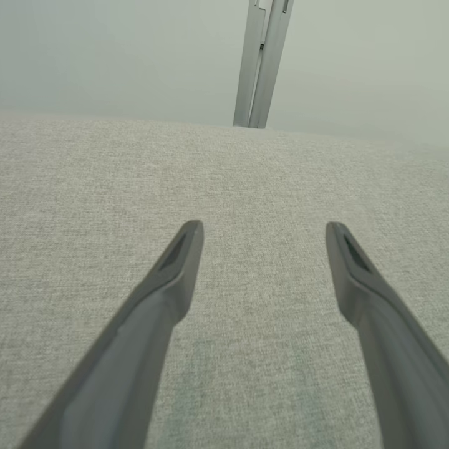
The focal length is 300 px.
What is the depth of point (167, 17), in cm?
51.7
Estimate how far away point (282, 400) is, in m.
0.130
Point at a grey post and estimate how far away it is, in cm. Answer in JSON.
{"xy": [261, 62], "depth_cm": 59.8}
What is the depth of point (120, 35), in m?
0.520
